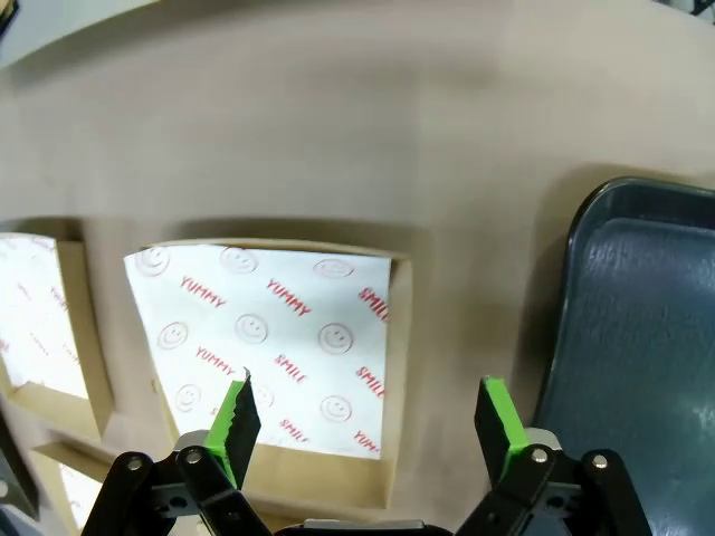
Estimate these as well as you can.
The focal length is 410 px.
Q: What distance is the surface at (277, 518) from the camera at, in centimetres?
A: The depth is 24.8 cm.
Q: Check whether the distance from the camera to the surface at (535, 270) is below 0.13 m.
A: no
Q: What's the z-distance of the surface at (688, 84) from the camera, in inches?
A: It's about 5.5 in away.
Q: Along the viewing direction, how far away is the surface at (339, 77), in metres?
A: It's 0.168 m away.
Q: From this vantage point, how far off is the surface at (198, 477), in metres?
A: Around 0.081 m.
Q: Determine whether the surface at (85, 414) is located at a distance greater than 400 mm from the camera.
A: no
